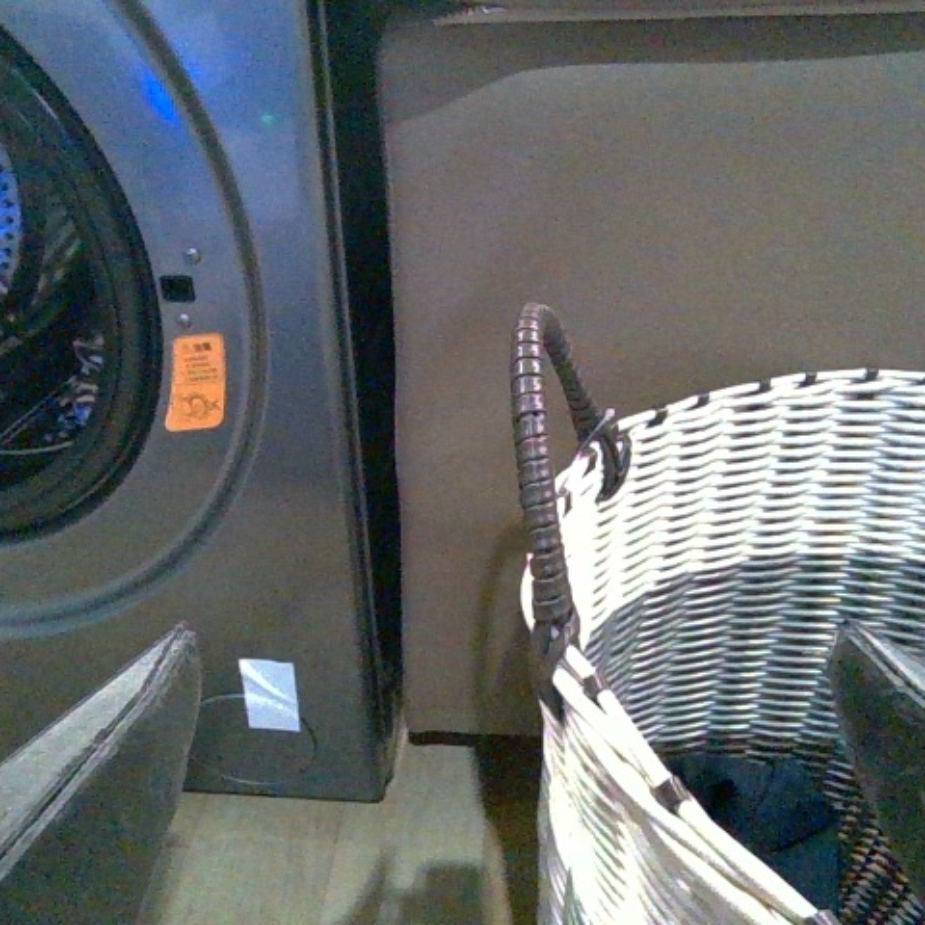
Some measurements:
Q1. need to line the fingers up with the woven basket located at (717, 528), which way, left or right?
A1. Right.

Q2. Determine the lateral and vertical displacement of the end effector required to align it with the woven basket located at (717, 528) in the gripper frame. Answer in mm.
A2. 156 millimetres to the right and 182 millimetres down.

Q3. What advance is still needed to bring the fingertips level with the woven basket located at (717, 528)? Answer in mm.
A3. 295 millimetres.

